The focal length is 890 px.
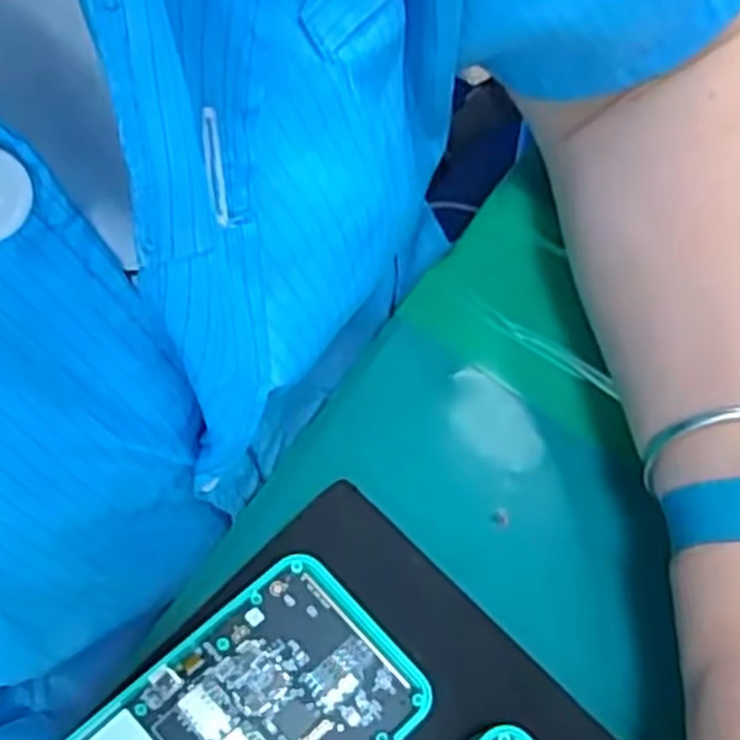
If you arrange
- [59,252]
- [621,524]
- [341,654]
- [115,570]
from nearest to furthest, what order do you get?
[59,252], [115,570], [341,654], [621,524]

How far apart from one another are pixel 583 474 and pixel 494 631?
7.8cm

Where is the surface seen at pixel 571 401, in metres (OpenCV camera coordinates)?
(0.080, 0.016, 0.374)

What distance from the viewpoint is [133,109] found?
0.166 meters

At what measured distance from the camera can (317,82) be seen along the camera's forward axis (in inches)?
8.78

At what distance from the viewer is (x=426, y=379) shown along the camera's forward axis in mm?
371

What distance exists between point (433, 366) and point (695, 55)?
13.5 centimetres

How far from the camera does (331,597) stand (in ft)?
1.000

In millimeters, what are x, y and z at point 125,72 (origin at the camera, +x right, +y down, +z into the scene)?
(-43, -50, 164)

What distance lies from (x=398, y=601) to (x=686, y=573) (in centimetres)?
9.8

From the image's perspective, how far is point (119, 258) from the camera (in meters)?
0.206

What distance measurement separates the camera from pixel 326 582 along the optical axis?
1.000 ft

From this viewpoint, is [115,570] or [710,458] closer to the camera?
[115,570]

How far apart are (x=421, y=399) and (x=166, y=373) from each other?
161mm

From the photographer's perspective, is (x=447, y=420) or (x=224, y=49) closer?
(x=224, y=49)

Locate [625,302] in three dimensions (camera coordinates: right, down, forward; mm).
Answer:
(88, -20, 331)

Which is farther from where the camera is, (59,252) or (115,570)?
(115,570)

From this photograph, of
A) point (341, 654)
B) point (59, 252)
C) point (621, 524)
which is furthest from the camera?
point (621, 524)

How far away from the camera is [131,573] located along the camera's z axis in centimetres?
27.3

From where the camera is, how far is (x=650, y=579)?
344mm

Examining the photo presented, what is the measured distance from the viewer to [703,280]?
308 mm

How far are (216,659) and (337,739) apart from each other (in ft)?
0.164

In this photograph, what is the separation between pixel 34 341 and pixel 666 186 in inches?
8.38
